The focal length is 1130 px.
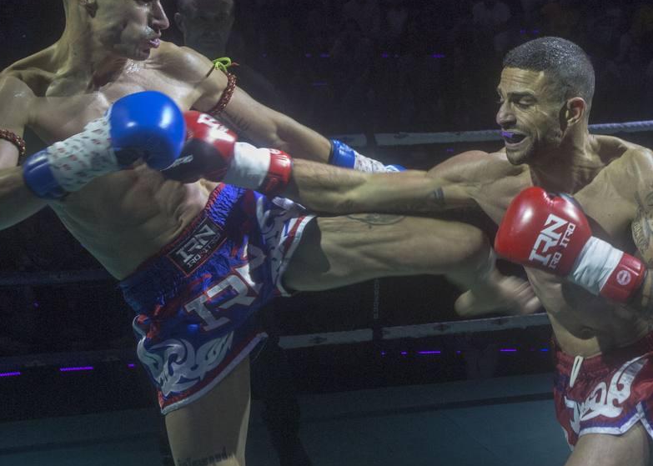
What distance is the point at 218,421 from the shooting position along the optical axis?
2580 mm

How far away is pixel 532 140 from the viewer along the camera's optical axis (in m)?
2.47

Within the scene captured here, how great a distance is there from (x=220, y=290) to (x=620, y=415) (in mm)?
925

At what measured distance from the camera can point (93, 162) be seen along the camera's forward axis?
7.14ft

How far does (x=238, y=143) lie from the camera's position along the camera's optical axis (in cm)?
247

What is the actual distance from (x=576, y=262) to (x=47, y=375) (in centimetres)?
329

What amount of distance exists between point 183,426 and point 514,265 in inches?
131

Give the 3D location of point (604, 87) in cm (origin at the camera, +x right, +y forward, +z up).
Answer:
(189, 763, 99)

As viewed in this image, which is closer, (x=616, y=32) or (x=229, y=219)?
(x=229, y=219)

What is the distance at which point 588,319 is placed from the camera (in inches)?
98.4

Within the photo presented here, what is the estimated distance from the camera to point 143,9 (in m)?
2.50

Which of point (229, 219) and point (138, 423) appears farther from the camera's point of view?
point (138, 423)

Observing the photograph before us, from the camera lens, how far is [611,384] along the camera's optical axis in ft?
7.90

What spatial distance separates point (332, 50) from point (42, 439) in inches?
159

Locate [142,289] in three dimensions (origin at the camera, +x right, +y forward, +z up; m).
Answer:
(-0.42, 2.63, -0.13)

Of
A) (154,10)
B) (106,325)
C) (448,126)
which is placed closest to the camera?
(154,10)

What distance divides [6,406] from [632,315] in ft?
9.94

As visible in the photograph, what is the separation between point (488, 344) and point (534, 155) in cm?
274

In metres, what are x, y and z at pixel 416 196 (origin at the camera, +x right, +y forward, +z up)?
(0.21, 2.62, 0.09)

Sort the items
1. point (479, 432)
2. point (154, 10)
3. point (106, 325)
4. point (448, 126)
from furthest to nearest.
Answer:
point (448, 126) > point (106, 325) > point (479, 432) > point (154, 10)

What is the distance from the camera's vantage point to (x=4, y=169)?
7.54 feet

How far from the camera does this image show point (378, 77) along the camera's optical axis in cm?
756

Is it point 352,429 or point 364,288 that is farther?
point 364,288
